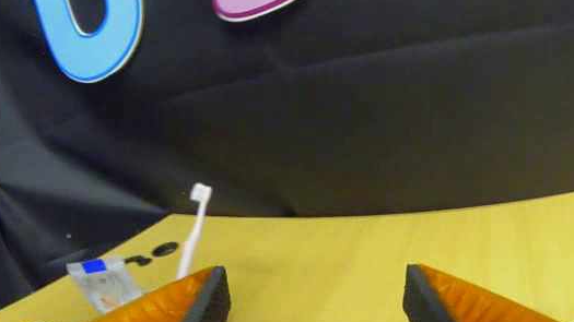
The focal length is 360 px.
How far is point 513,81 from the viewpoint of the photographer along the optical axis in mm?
288

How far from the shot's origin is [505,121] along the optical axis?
31.5cm

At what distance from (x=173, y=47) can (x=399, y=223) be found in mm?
389

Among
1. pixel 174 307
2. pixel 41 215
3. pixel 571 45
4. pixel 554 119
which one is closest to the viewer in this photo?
pixel 174 307

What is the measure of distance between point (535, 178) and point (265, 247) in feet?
1.17

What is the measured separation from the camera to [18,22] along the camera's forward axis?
0.54 m

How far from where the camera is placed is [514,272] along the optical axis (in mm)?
274

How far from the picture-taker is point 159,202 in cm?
65.1

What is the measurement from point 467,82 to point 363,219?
24.5 centimetres

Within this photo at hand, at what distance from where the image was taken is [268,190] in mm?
519

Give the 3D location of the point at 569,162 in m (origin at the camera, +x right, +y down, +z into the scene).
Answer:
(0.316, 0.013, 0.304)

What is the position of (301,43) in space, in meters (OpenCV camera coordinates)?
(0.015, -0.143, 0.358)

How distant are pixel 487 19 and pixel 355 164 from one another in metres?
0.24

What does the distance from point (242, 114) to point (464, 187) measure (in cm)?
29.6

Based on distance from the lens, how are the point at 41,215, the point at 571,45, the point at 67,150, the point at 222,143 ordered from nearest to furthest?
the point at 571,45, the point at 222,143, the point at 67,150, the point at 41,215

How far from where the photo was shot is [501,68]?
11.29 inches

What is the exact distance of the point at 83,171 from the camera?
69.1 centimetres

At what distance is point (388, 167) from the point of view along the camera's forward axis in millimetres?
410

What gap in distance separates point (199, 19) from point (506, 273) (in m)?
0.47

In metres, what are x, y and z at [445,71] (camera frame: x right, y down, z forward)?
(0.158, -0.098, 0.314)

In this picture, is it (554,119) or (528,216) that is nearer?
(554,119)

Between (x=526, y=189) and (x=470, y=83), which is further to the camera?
(x=526, y=189)

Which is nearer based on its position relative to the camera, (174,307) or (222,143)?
(174,307)
